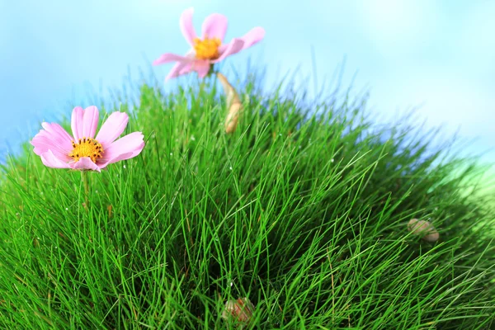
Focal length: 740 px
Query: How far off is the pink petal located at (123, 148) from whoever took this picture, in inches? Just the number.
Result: 16.2
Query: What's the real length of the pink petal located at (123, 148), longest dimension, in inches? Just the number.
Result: 1.1
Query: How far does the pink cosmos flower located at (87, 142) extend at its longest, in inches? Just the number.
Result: 2.4
